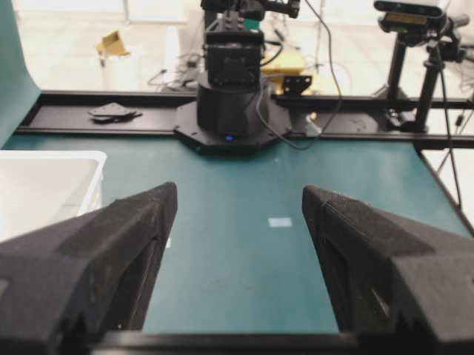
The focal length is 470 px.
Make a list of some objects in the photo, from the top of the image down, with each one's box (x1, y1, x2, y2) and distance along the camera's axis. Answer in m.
- black metal plate: [283, 75, 313, 96]; 0.958 m
- black metal plate: [88, 102, 136, 117]; 0.910 m
- white container: [0, 151, 106, 242]; 0.538 m

